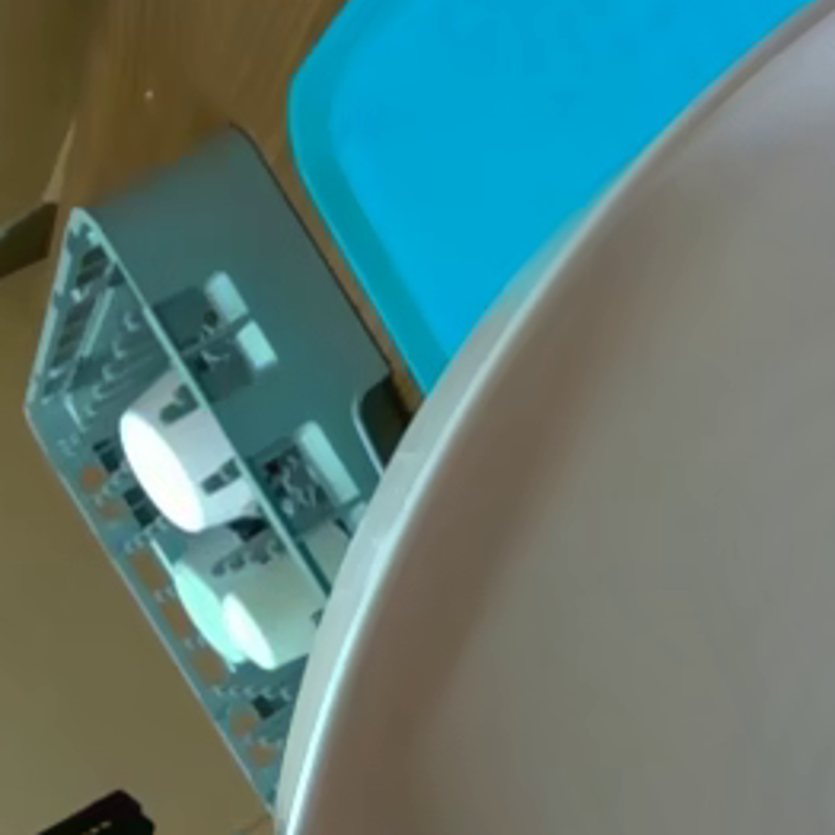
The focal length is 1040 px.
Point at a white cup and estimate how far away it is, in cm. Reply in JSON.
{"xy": [170, 431], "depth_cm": 68.4}
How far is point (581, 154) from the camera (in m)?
0.376
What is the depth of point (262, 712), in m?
1.038
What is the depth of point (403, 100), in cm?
44.6
